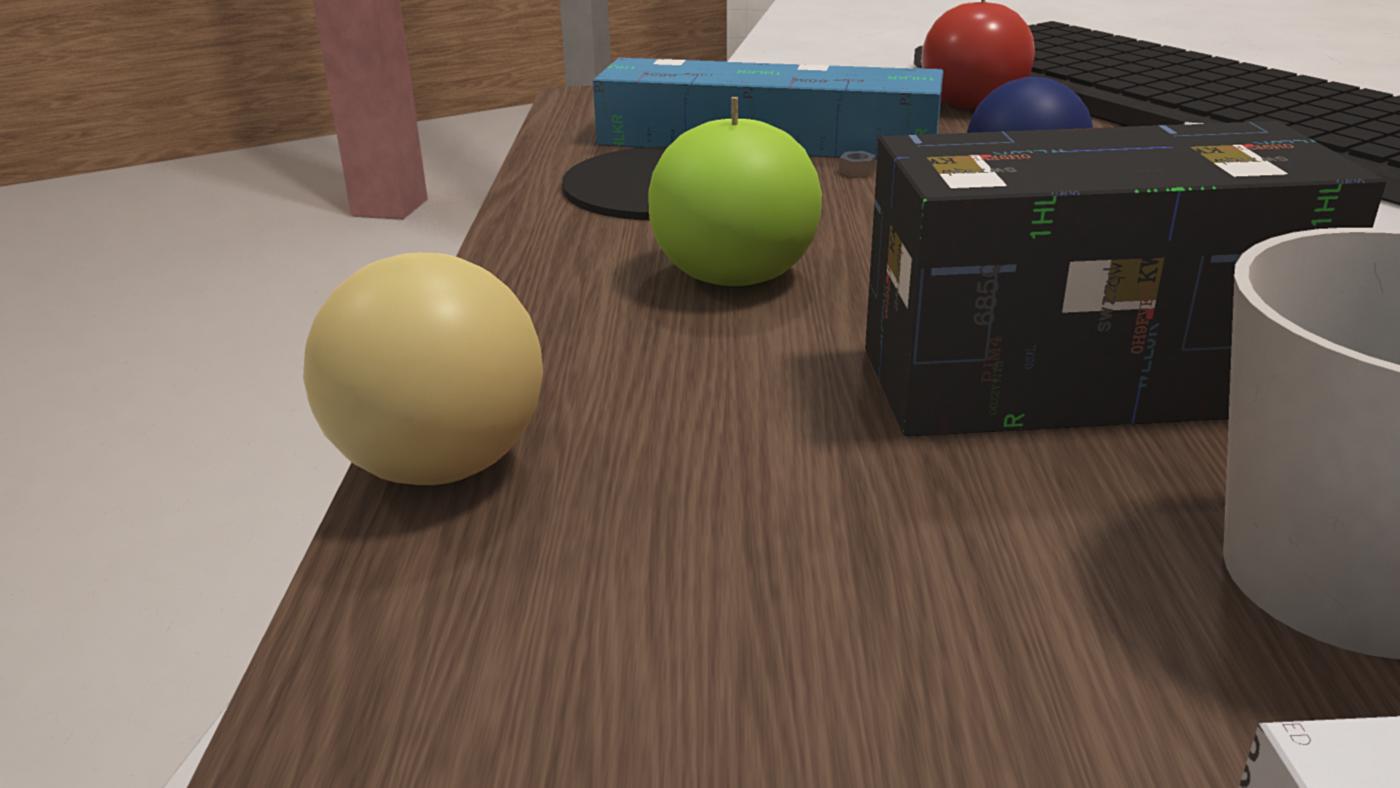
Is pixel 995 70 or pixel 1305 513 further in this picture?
pixel 995 70

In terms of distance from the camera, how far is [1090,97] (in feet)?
2.12

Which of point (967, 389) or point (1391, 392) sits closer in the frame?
point (1391, 392)

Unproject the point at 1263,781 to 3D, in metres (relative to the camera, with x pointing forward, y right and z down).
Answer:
(0.209, 0.104, 0.072)

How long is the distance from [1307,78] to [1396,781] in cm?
56.9

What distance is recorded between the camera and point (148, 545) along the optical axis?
1317mm

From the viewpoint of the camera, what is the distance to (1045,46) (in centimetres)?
73.4

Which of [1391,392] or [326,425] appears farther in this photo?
[326,425]

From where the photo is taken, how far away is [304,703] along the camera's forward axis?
0.845 ft

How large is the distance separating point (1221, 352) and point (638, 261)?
23.2 cm

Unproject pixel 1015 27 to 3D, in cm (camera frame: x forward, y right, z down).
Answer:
(63.3, 17.7, -20.5)

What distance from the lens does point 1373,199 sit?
0.32 m

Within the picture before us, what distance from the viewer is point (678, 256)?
0.43 meters

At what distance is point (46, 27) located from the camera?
2360 mm

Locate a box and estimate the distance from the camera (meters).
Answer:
(769, 96), 0.585 meters

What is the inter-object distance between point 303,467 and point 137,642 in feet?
1.10

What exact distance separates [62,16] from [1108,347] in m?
2.61

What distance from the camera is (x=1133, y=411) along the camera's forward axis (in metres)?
0.35
